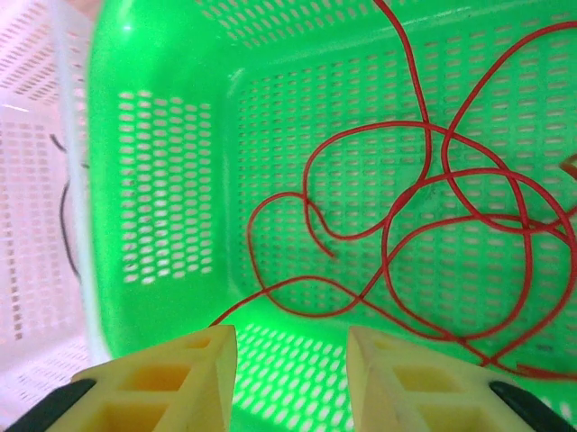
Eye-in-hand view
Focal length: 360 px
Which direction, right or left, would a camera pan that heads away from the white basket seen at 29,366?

right

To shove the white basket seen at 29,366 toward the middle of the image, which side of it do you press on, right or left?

left

